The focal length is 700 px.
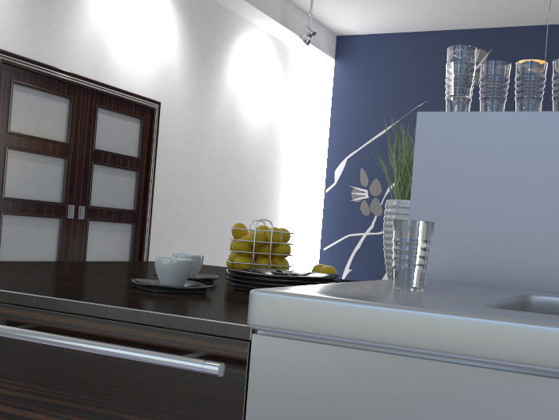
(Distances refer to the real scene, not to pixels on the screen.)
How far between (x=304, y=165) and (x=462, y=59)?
287 inches

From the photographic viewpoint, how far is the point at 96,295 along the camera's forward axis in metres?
1.26

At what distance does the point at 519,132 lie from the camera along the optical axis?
60.3 inches

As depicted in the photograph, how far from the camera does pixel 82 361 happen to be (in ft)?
3.78

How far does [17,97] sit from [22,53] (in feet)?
0.98

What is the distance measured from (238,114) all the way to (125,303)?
20.9 ft

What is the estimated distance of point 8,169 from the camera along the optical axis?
4942mm

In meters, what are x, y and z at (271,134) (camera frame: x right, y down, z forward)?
(-0.09, -0.86, 8.09)

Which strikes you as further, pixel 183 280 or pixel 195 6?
pixel 195 6

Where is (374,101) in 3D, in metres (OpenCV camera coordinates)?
(1.15, -1.31, 8.53)

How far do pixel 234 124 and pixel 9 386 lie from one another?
629 cm

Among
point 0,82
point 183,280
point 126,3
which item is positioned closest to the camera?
point 183,280

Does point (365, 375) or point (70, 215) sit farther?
point (70, 215)

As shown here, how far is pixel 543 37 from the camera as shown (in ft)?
25.1

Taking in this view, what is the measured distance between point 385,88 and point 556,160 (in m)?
7.14

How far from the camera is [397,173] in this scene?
1817mm

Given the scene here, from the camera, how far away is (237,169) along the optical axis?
7.49 m

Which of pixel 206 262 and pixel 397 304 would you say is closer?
pixel 397 304

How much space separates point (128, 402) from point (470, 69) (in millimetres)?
1060

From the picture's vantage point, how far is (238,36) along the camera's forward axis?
7.38 metres

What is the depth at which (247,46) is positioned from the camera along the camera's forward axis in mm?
7539

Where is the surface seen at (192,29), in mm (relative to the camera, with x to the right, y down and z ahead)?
(-804, -1678, 6667)

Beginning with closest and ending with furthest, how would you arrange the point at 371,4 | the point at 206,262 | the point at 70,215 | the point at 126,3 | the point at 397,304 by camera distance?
the point at 397,304, the point at 70,215, the point at 126,3, the point at 206,262, the point at 371,4
